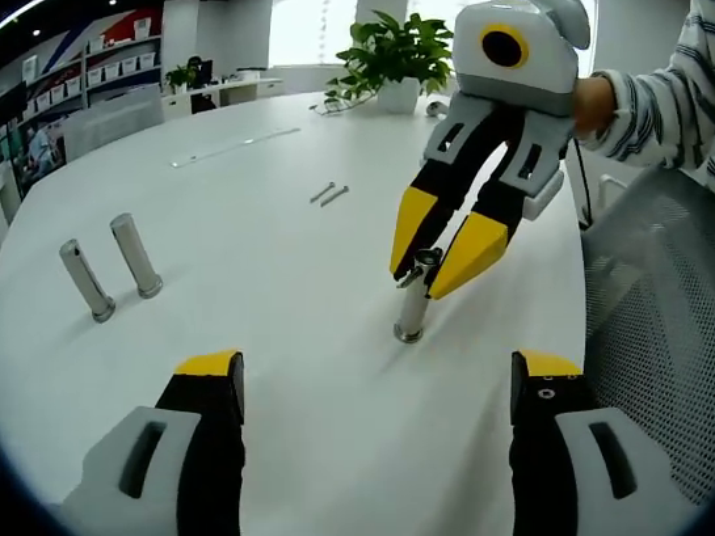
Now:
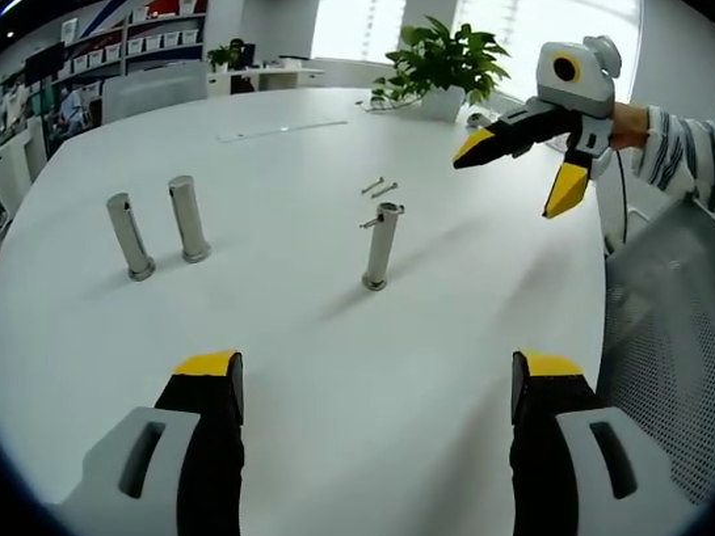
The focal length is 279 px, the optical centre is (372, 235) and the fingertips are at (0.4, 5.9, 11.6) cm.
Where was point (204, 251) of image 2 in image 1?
[156, 284]
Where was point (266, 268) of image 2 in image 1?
[216, 294]
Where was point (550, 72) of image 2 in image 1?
[478, 56]
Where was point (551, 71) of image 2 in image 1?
[480, 54]
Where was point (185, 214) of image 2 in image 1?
[130, 251]
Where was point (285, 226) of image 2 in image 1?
[233, 248]
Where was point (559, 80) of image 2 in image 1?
[495, 66]
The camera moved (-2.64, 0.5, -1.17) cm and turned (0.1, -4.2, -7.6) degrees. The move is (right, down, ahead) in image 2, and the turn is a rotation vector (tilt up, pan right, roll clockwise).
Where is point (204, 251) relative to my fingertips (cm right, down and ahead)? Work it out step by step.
Match in image 1: (156, 284)
Lens distortion: too large to triangulate
Depth ≈ 19.2 cm
Right of the camera ≈ -13.3 cm
Down from the camera ≈ 1.2 cm
From the fingertips = (right, down, depth) - fingertips = (-13.3, 1.2, 19.2) - (0.4, 5.9, 11.6) = (-13.7, -4.7, 7.6) cm
Would closing now pinch that exact spot? no
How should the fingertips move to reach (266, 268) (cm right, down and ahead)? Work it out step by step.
Match in image 1: (216, 294)
Lens distortion: too large to triangulate
Depth ≈ 19.8 cm
Right of the camera ≈ -7.9 cm
Down from the camera ≈ 2.4 cm
From the fingertips = (right, down, depth) - fingertips = (-7.9, 2.4, 19.8) - (0.4, 5.9, 11.6) = (-8.3, -3.5, 8.2) cm
Would closing now pinch that exact spot? no
